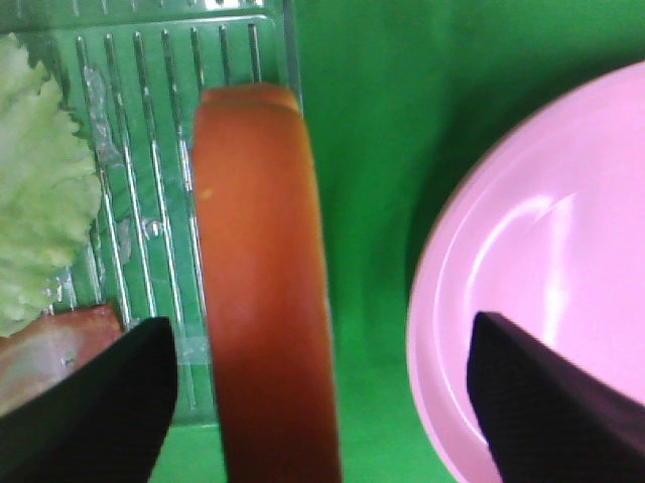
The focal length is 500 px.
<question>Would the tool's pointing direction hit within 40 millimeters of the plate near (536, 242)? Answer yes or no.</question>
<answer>no</answer>
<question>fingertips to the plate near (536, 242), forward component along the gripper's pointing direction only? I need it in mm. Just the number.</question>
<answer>88</answer>
